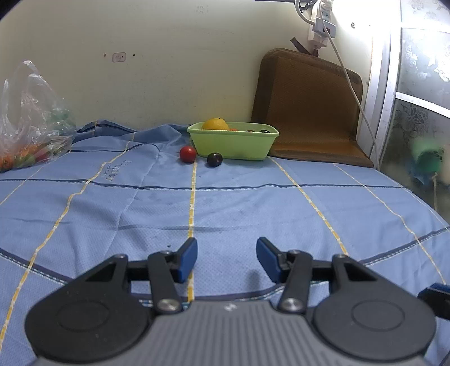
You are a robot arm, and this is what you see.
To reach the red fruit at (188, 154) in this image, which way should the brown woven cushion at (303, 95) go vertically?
down

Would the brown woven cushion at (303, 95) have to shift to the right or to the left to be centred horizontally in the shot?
left

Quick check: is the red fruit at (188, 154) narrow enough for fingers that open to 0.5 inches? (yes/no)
no

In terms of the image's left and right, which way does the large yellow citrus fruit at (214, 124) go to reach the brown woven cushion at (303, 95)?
right

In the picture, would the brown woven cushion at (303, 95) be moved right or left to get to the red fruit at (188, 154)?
left

